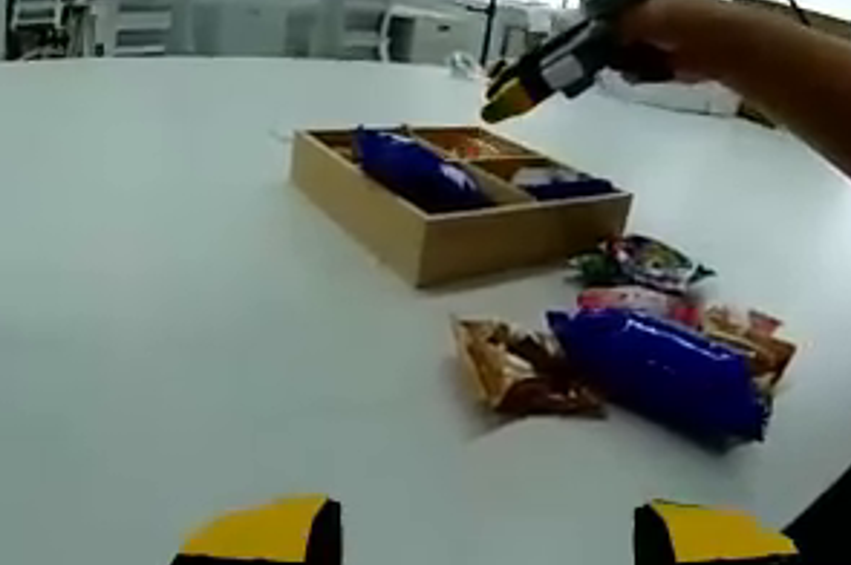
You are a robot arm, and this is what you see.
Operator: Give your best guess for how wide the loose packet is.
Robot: Approx. 1.8 inches.
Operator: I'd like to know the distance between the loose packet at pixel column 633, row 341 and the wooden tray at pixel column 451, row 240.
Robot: Approx. 5.4 inches.
